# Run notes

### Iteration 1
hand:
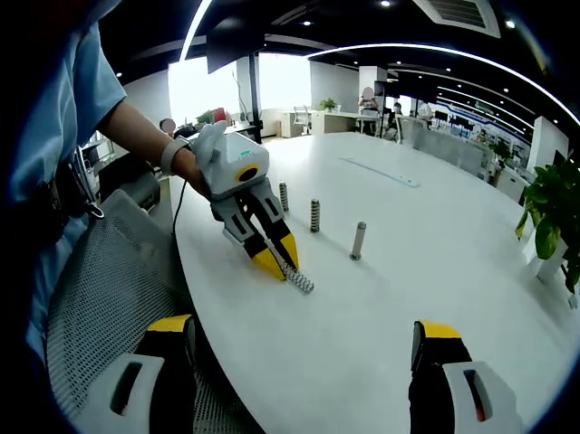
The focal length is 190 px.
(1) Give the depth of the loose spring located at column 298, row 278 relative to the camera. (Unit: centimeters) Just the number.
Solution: 23.7
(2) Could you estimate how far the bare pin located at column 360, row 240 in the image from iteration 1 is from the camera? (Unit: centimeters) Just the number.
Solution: 25.3

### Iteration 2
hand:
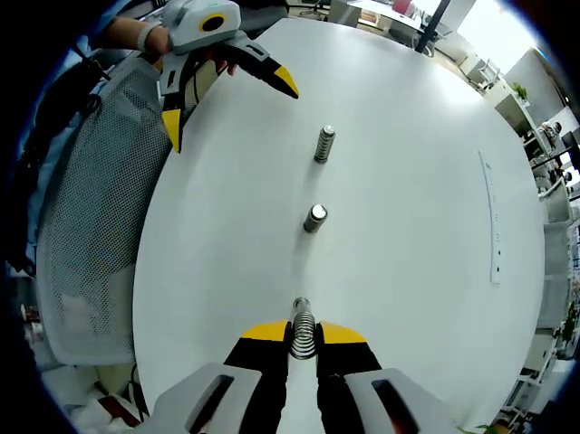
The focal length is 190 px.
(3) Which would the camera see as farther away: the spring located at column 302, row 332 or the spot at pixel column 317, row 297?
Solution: spot at pixel column 317, row 297
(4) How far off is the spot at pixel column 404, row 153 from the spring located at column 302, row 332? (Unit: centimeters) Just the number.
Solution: 27.4
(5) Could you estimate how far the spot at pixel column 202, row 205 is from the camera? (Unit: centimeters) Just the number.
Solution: 20.7
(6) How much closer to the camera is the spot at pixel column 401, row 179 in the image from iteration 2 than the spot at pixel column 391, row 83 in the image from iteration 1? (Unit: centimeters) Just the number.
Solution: 191.8
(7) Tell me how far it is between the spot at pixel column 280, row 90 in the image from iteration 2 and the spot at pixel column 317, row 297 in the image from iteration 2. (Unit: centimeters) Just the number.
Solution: 25.3
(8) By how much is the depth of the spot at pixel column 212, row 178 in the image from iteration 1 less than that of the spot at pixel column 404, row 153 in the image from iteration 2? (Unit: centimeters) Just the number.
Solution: 5.7
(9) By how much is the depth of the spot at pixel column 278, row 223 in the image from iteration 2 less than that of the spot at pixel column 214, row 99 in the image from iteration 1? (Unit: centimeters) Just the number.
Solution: 296.8
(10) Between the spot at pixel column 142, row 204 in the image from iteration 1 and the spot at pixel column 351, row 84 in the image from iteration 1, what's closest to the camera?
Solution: spot at pixel column 142, row 204 in the image from iteration 1
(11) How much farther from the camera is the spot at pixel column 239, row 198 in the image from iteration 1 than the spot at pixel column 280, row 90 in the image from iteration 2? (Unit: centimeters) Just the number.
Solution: 5.6
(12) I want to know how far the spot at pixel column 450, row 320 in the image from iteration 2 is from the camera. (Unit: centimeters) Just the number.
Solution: 19.9
